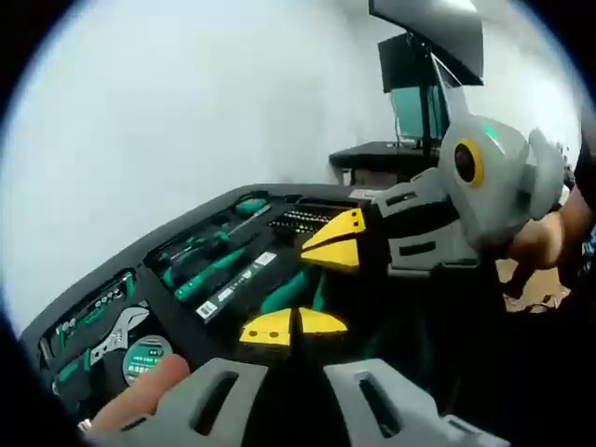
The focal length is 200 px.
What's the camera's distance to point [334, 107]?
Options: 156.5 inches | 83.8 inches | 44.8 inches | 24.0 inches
44.8 inches
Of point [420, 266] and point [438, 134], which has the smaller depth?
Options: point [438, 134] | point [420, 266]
point [420, 266]
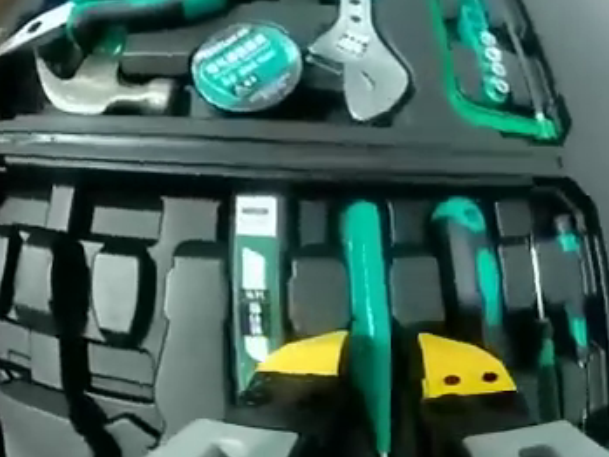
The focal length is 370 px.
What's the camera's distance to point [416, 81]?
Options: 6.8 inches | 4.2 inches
6.8 inches
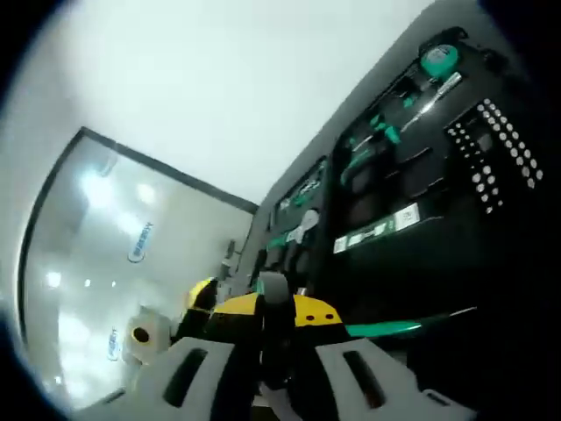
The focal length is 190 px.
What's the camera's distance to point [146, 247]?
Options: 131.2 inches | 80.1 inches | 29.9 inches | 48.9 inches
29.9 inches
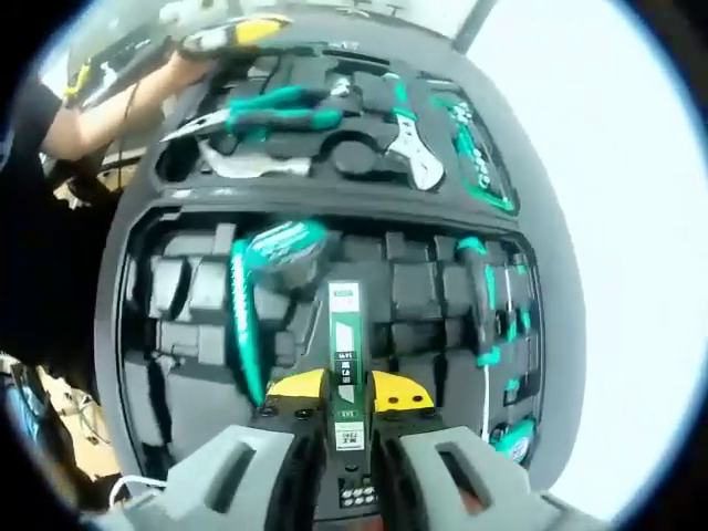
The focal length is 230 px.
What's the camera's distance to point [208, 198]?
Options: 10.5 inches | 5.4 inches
5.4 inches
